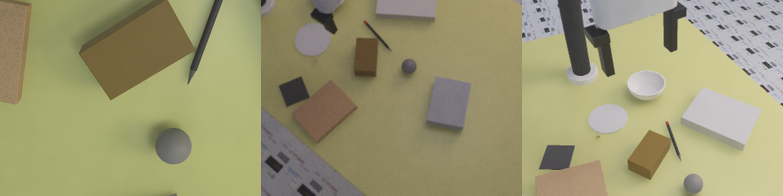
| the box at x=136, y=47 z-depth (millimeters) | 338 |
| the ball at x=172, y=146 depth from viewpoint (millimeters) | 376 |
| viewer distance to pixel x=189, y=82 (millimeters) | 392 |
| the pen at x=211, y=22 depth value (millimeters) | 362 |
| pixel x=153, y=93 depth value (millimeters) | 395 |
| distance from camera to pixel x=250, y=106 (millimeters) | 403 |
